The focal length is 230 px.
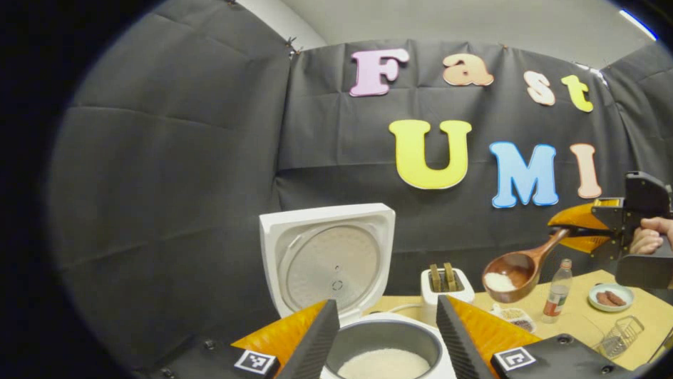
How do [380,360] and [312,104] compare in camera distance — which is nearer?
[380,360]

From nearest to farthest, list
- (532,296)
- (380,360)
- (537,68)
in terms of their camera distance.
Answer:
(380,360), (532,296), (537,68)

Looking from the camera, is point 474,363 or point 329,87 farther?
point 329,87

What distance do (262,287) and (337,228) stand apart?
727 millimetres

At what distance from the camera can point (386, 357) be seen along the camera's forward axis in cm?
38.3

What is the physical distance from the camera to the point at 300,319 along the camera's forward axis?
4.44 inches

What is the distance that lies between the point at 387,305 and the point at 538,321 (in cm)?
57.9

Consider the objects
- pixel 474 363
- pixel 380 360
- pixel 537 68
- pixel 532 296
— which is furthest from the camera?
pixel 537 68

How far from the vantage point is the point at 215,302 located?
0.66 meters

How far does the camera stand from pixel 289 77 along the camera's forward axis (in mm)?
1118

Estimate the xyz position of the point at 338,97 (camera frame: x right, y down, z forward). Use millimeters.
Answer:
(-6, -505, 1024)

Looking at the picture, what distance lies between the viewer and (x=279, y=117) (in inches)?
42.29

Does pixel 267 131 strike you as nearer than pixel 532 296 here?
No

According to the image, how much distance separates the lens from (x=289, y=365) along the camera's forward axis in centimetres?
6.7

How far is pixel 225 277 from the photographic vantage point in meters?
0.73

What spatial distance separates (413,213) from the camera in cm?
89.1

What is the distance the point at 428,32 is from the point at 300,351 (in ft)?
9.51

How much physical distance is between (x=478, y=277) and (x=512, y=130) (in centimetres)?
79.0

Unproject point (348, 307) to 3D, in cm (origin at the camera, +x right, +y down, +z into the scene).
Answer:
(1.5, 28.7, 42.8)

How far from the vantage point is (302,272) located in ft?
1.16

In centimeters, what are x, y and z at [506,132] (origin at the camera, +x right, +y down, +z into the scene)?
(73.8, -31.1, 77.7)

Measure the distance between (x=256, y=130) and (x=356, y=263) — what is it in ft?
2.65

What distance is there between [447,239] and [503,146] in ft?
1.76
